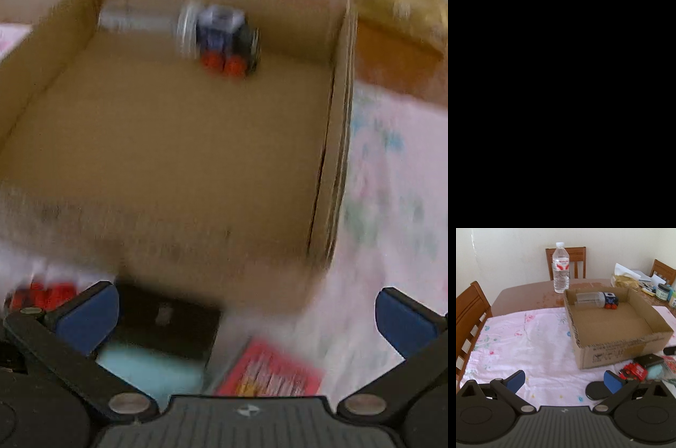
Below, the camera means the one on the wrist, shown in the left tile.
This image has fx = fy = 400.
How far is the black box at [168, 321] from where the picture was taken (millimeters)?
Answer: 209 mm.
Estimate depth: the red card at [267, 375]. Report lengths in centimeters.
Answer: 20.7 cm.
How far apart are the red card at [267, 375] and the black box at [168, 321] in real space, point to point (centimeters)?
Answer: 6.1 cm.
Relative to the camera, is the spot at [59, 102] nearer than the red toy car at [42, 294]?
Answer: No.
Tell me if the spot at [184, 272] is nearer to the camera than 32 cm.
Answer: Yes.
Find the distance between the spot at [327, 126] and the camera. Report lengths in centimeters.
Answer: 29.5 cm.
